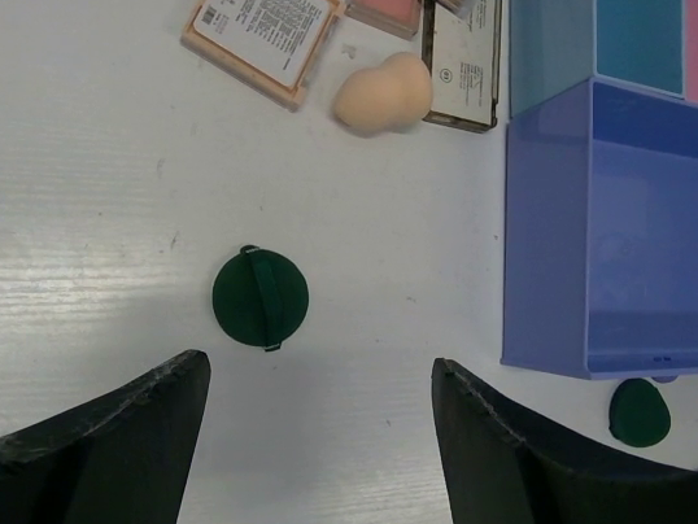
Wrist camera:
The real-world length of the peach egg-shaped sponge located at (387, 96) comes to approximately 2.1 inches.
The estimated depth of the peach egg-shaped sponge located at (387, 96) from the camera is 10.9 inches.
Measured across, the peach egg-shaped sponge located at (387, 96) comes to 1.3 inches.
